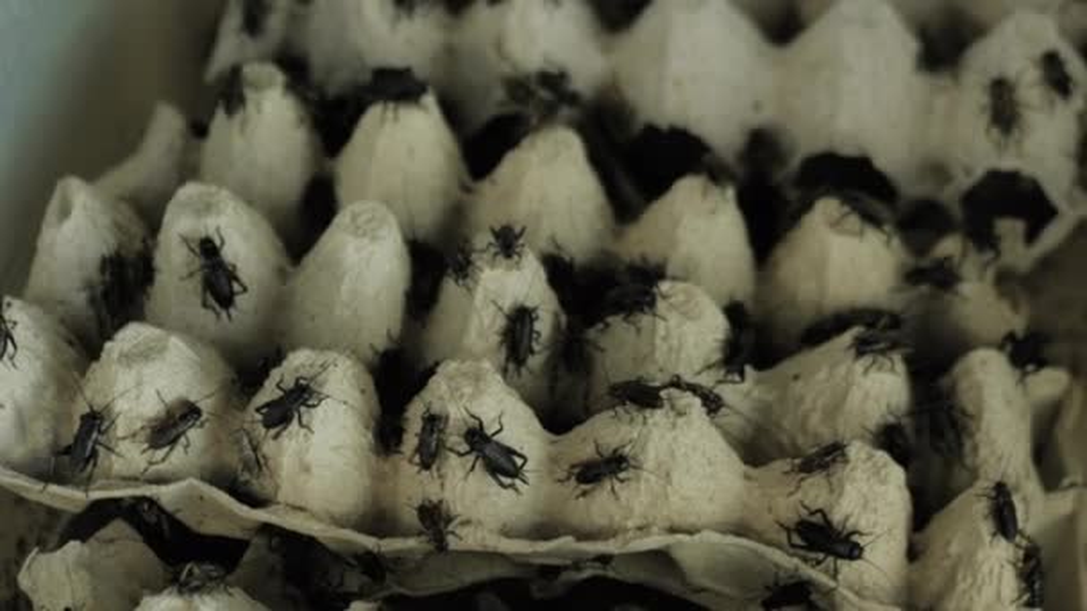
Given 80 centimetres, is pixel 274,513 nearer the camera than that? Yes.
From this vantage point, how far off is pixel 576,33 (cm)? 70.5 centimetres.
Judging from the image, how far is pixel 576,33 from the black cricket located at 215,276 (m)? 0.159 metres.
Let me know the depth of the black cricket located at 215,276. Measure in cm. 61.8 centimetres.
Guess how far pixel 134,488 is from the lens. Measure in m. 0.586 metres.
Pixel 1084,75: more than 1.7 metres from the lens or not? No.
